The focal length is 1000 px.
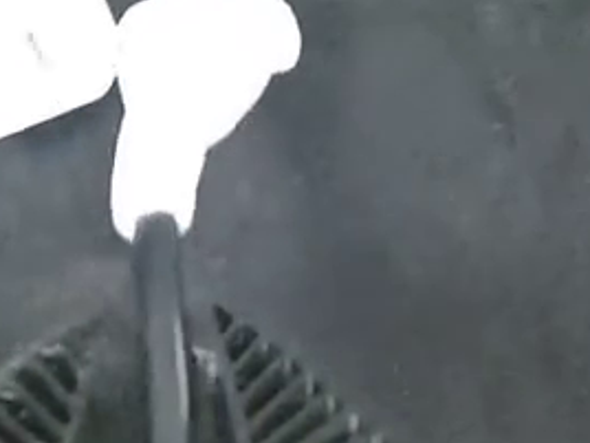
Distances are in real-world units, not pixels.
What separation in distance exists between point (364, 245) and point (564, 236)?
0.034 meters

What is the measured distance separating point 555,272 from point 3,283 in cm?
9.5

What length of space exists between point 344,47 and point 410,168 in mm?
24

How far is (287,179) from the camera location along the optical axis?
0.539 ft

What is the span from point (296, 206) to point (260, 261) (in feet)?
0.038

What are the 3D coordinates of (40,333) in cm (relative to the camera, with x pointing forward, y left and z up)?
(17.0, 4.4, -1.9)

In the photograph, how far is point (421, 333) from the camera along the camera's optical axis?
7.03 inches

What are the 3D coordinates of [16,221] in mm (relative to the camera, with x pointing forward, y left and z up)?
(162, 46, 0)

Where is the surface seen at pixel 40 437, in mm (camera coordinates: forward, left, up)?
(105, 27, -23)

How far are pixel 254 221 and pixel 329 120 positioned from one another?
2.1 cm

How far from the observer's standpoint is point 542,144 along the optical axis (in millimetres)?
167

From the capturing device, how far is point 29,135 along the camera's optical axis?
15.6 centimetres

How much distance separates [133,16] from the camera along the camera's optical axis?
147 mm

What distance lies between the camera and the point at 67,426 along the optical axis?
0.347ft

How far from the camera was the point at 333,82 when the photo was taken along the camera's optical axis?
159 millimetres

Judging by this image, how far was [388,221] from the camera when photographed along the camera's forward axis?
6.66 inches

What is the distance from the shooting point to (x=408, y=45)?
0.157 metres
